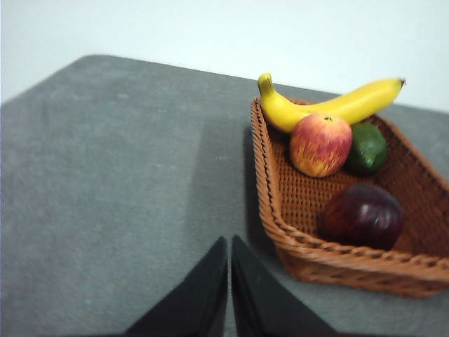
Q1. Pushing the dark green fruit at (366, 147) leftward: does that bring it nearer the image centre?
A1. yes

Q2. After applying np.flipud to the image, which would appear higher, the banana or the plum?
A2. the plum

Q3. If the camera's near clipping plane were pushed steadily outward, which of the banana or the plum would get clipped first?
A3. the plum

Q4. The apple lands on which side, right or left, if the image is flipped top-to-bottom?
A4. right

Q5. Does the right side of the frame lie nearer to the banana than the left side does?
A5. yes

